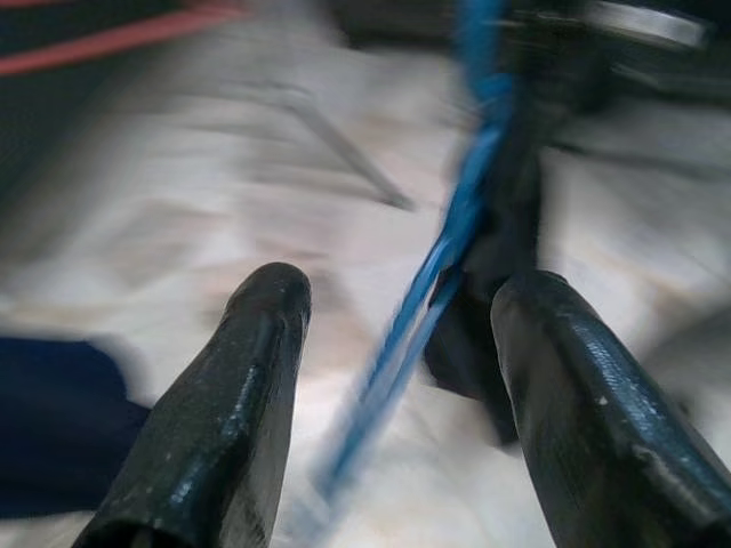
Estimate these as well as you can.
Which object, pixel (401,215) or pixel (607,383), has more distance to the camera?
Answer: pixel (401,215)
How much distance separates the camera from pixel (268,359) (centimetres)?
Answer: about 7 centimetres
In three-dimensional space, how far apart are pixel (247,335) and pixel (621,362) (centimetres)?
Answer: about 5 centimetres
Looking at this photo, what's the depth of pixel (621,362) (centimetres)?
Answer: about 6 centimetres
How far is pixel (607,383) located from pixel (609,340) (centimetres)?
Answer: about 1 centimetre
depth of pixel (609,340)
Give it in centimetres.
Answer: about 7 centimetres
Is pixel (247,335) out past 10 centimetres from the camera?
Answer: no
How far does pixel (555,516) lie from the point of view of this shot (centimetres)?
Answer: about 7 centimetres
